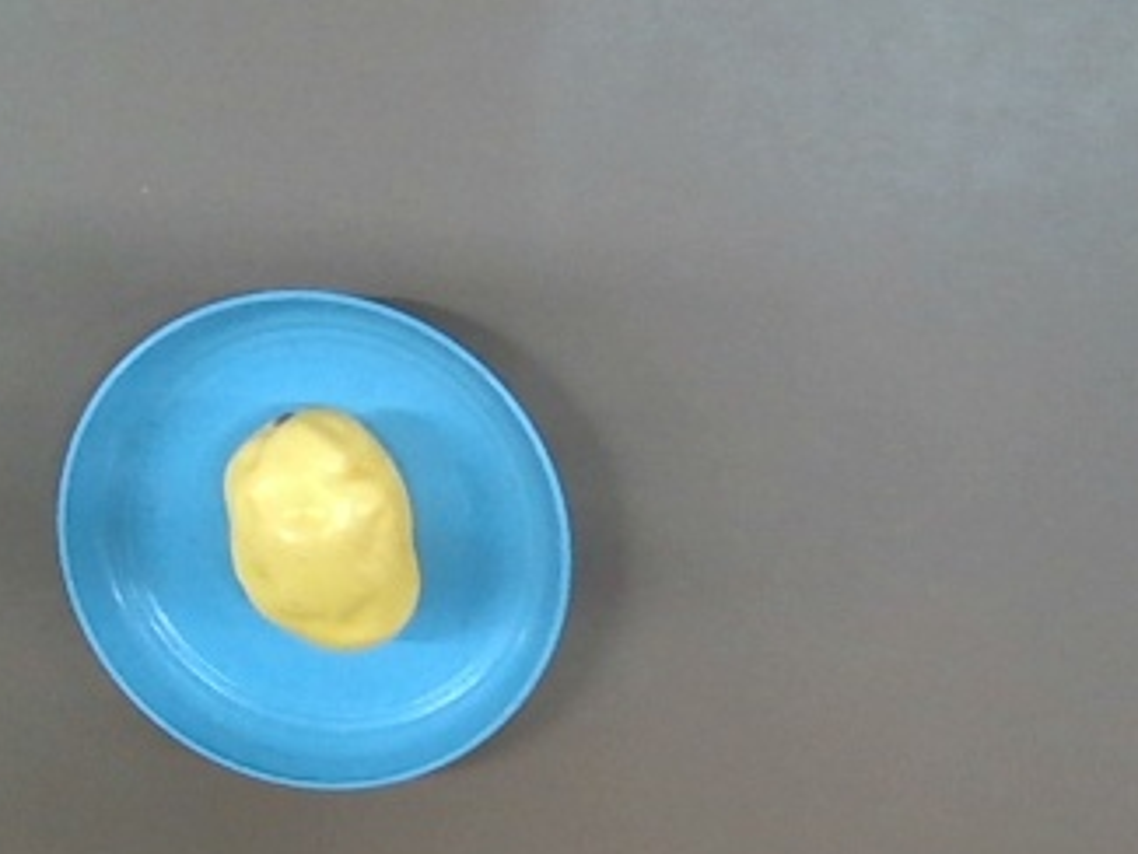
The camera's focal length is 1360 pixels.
Prompt: If the image were mistakenly rotated 180 degrees, which side of centre would the potato land on, right or left?
Response: right

Prompt: Which of the image's two halves, right or left, should you print if you want the potato out of the print?
Response: right

